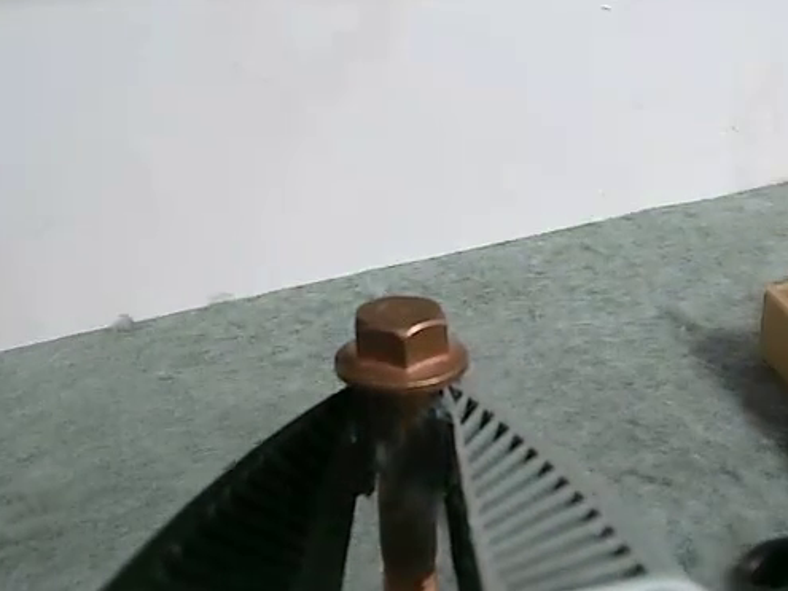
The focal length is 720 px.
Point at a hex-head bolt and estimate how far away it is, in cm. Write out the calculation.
Position in the image: (401, 351)
Endpoints: (401, 297), (401, 392)
Apparent size = 392 - 297 = 95 px
Physical size ≈ 1.5 cm
Distance from the camera = focal length × physical size / apparent size = 720 × 1.5 / 95 = 11.4 cm
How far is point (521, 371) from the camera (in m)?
0.374
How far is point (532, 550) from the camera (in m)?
0.087
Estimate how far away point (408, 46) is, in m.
0.444
